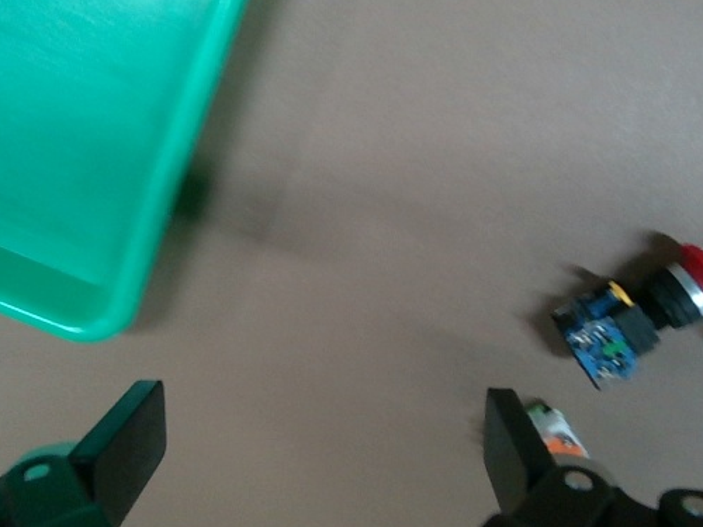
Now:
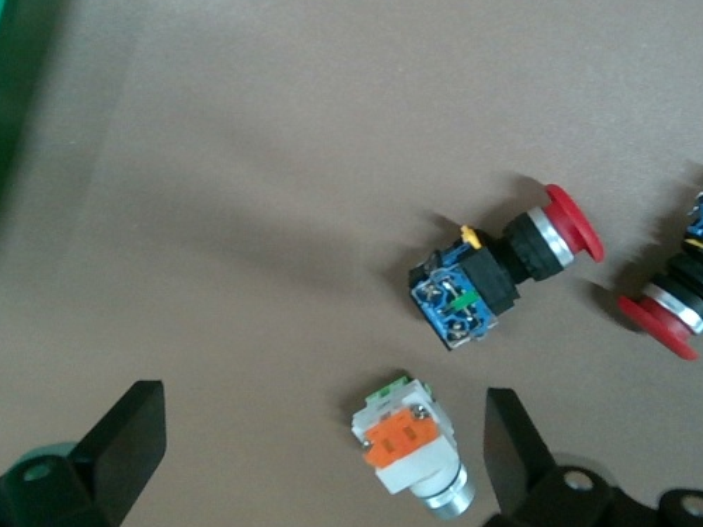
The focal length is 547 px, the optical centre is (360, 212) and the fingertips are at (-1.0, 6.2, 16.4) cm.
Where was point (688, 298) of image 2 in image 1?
out of view
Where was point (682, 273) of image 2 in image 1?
out of view
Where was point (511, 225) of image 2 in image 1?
[650, 279]
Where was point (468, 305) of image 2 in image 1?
[616, 351]
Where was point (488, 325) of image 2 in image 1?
[633, 368]
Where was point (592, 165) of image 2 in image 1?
out of view
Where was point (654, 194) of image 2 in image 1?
out of view
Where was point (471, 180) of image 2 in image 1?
[609, 236]
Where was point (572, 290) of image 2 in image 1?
out of view
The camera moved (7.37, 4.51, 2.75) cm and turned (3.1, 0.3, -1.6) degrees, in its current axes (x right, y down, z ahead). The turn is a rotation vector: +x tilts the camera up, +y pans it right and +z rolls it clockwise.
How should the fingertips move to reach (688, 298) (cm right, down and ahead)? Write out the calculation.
In image 1: out of view, so can't triangulate
Estimated depth ≈ 22.4 cm
Right of the camera ≈ 13.6 cm
Down from the camera ≈ 3.6 cm
From the fingertips = (right, down, depth) - fingertips = (13.6, 3.6, 22.4) - (-1.0, 6.2, 16.4) = (14.6, -2.6, 6.0) cm
Between the fingers? no
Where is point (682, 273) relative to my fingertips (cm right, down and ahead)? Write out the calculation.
In image 1: out of view, so can't triangulate
Estimated depth ≈ 22.8 cm
Right of the camera ≈ 13.6 cm
Down from the camera ≈ 2.6 cm
From the fingertips = (right, down, depth) - fingertips = (13.6, 2.6, 22.8) - (-1.0, 6.2, 16.4) = (14.6, -3.6, 6.4) cm
Between the fingers? no
